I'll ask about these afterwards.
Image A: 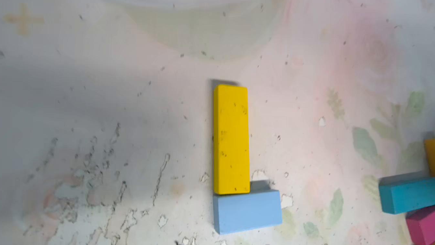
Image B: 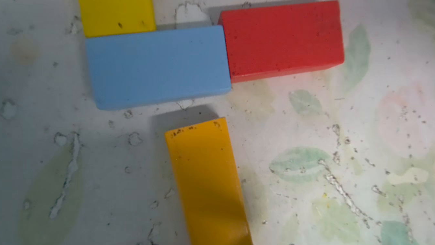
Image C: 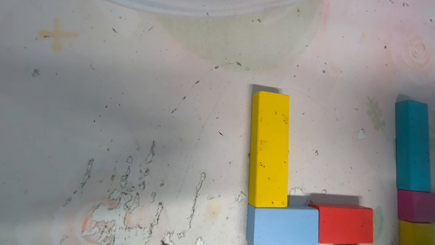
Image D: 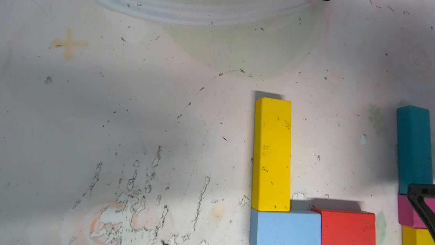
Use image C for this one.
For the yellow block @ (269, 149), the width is 33 mm.
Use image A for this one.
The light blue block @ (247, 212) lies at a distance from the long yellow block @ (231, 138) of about 60 mm.
